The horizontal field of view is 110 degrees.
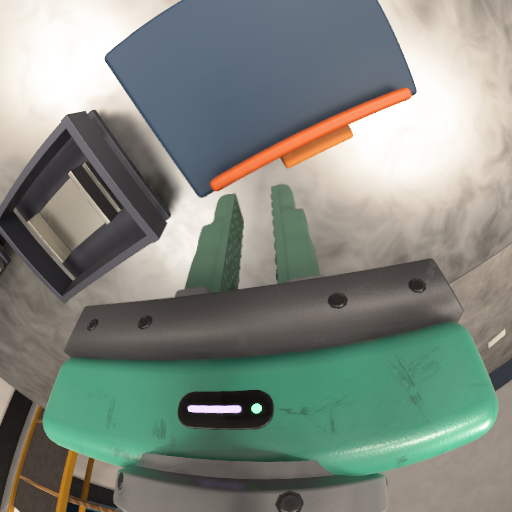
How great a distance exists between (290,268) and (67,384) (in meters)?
0.08

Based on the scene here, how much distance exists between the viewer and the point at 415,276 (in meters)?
0.06

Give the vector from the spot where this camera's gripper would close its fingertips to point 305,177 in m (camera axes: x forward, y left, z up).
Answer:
(0.092, -0.046, 0.045)

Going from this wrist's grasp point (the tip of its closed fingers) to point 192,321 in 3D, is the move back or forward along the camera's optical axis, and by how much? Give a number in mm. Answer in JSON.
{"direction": "back", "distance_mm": 86}

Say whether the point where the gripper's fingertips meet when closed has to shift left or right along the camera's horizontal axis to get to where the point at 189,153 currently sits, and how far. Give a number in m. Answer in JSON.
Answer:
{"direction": "left", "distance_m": 0.042}

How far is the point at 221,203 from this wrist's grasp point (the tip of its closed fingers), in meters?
0.02

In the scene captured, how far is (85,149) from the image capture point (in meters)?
0.16

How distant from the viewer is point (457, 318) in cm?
4.9

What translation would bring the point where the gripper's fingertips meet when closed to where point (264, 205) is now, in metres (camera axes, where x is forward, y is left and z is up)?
(0.106, -0.008, 0.020)

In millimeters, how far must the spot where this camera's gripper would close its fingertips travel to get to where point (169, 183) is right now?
126

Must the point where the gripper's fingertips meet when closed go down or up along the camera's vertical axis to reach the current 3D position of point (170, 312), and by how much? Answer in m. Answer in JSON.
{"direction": "down", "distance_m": 0.045}

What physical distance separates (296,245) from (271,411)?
0.213ft

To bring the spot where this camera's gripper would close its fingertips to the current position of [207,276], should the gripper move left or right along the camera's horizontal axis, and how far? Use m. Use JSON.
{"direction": "left", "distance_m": 0.018}

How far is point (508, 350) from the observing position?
2462mm

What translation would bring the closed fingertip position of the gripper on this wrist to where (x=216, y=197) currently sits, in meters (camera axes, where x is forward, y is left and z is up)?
(0.098, 0.038, 0.026)

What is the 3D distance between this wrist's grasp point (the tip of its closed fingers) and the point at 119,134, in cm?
16.0

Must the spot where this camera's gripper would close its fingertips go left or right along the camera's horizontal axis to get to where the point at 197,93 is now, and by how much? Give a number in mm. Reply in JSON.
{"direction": "left", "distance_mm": 35}

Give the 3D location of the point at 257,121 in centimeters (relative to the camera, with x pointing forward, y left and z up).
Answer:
(14.5, -0.1, 8.0)

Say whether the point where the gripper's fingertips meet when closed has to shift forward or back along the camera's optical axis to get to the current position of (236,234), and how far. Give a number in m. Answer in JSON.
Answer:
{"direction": "back", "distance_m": 0.023}

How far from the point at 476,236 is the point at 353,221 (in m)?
0.21
